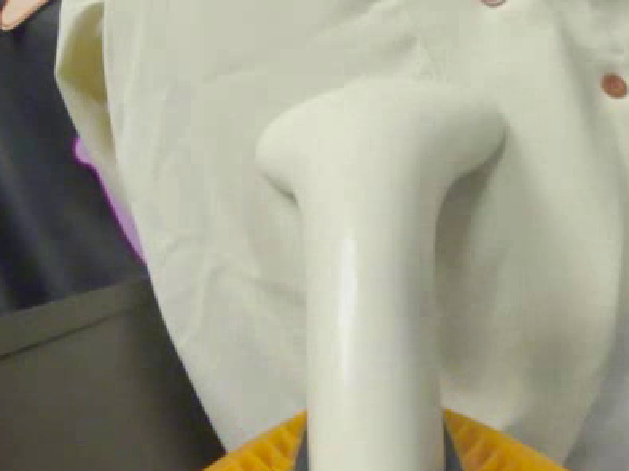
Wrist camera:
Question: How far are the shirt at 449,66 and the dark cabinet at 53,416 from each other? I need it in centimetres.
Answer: 25.1

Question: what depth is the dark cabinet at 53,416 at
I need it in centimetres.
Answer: 17.6

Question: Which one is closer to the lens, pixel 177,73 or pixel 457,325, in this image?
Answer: pixel 457,325

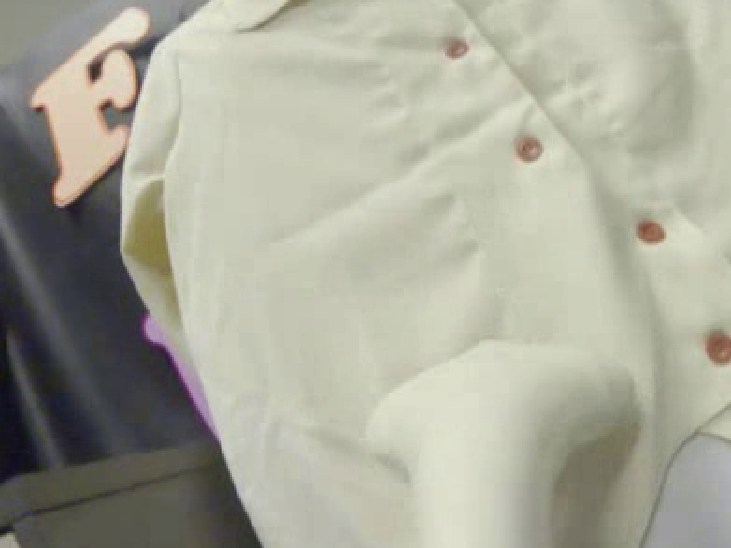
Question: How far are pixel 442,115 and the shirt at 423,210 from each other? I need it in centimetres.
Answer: 7.0

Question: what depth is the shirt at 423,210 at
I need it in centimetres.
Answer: 32.9

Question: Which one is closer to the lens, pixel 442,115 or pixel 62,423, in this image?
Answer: pixel 442,115

